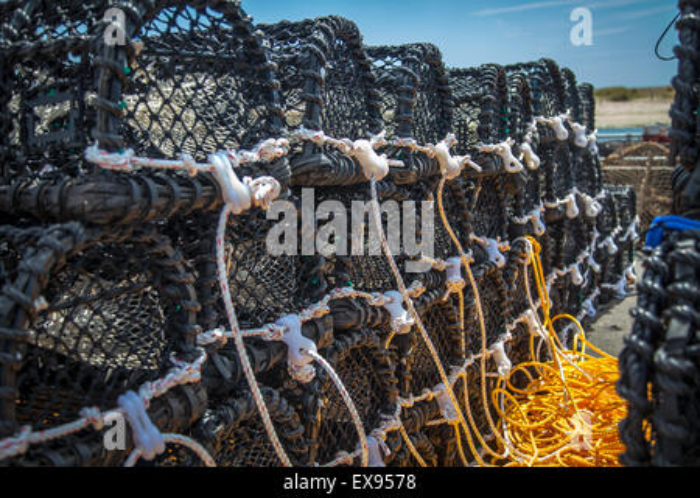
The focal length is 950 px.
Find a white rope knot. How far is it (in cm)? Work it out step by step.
Location: (297, 349)
Opposite edges: (288, 315), (307, 383)
Apparent span = √((307 − 288)² + (383 − 315)²) = 71 px
Real span ≈ 14.0 cm
Depth = focal length × real span ÷ apparent span = 950 × 14.0 ÷ 71 = 187.3 cm
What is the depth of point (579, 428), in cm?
268.9
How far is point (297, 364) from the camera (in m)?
1.88
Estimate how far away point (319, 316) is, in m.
1.97
